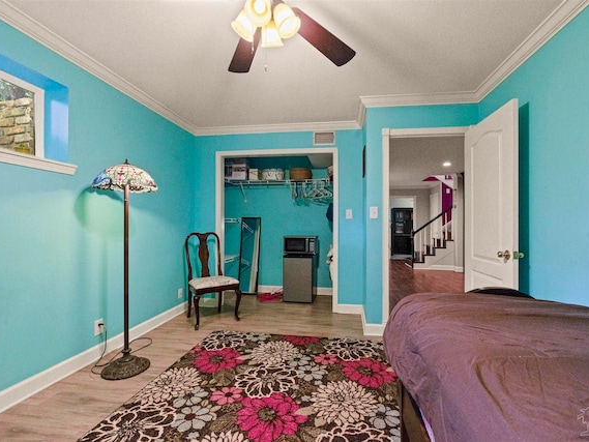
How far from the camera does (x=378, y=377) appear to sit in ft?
6.11

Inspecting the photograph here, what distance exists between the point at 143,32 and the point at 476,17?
2.11m

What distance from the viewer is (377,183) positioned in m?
2.65

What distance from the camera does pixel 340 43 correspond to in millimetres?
1343

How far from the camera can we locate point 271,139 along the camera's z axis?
344cm

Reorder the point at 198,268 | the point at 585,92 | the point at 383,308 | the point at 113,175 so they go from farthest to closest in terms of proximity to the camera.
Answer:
the point at 198,268 → the point at 383,308 → the point at 113,175 → the point at 585,92

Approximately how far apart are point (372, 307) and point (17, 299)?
2.71 meters

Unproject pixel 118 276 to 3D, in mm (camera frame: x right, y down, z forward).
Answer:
(-1560, 497, 2406)

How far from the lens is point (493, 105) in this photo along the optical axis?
2263 mm

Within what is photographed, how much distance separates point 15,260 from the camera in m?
1.68

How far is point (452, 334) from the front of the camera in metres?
0.77

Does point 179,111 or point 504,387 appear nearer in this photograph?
point 504,387

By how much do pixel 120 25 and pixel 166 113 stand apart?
132 centimetres

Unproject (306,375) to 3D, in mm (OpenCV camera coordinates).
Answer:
(93, 1113, 1900)

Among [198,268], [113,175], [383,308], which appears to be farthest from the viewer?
[198,268]

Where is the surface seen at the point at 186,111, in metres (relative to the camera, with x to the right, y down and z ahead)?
(-1.21, -1.24, 3.03)

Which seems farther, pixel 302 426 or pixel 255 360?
pixel 255 360

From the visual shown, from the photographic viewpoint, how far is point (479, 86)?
92.9 inches

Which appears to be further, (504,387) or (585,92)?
(585,92)

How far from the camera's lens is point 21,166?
5.55 ft

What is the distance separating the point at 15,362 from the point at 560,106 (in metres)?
3.65

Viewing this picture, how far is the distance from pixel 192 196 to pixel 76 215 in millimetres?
1591

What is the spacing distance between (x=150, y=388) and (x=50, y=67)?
229 centimetres
